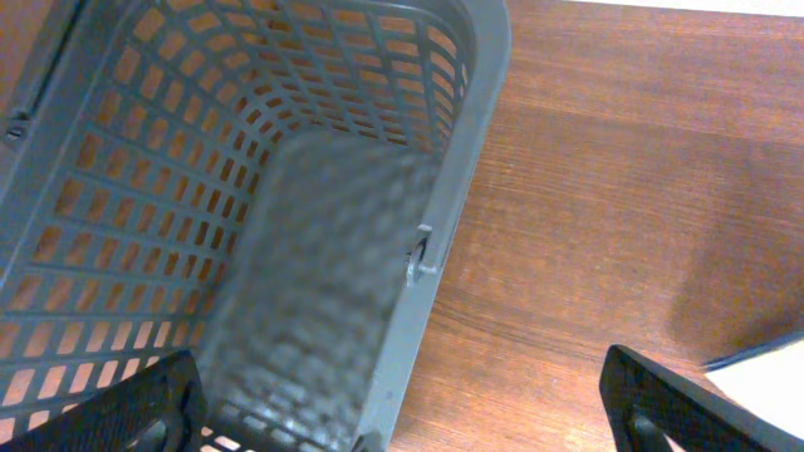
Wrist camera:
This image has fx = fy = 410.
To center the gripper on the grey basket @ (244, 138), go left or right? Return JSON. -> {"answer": "left"}
